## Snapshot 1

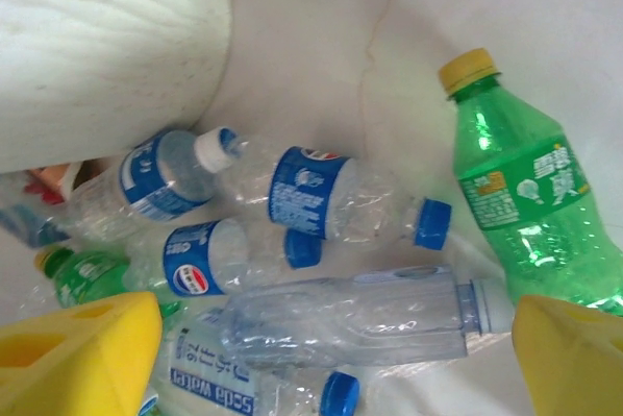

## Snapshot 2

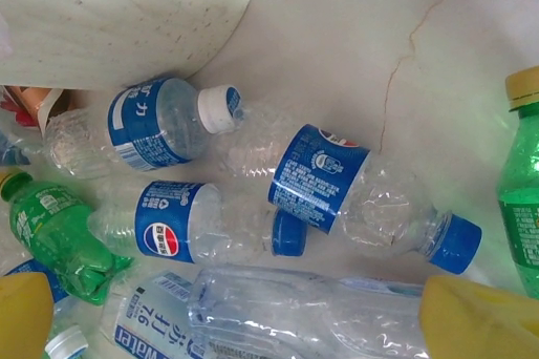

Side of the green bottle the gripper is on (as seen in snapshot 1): left
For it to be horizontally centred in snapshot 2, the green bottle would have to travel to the right.
